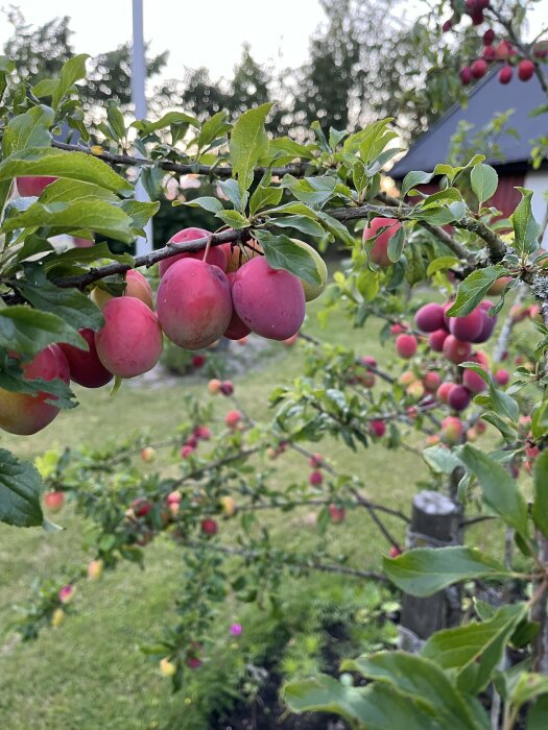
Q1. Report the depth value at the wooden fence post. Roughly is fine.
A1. 1008 millimetres

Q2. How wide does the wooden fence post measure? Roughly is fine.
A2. 84 millimetres

